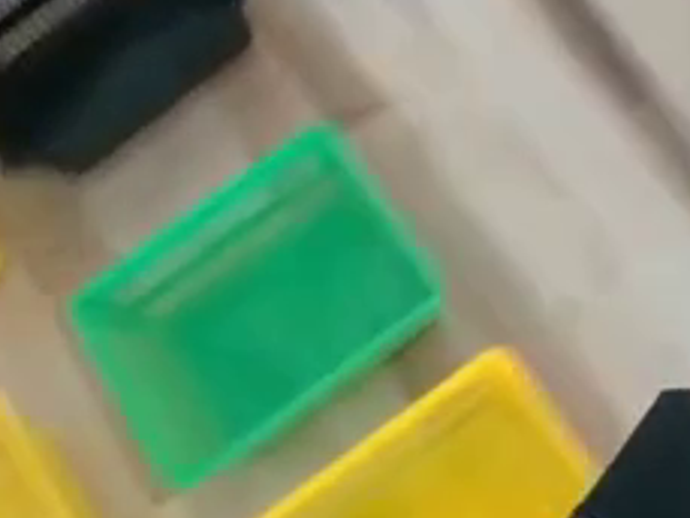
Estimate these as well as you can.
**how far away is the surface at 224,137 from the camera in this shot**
Approximately 57.5 centimeters.

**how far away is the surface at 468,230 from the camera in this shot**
Approximately 51.1 centimeters.

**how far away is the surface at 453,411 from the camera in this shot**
Approximately 45.5 centimeters.

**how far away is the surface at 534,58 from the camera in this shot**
Approximately 52.4 centimeters.

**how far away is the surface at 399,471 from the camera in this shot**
Approximately 47.6 centimeters.

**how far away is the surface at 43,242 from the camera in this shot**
Approximately 59.4 centimeters.

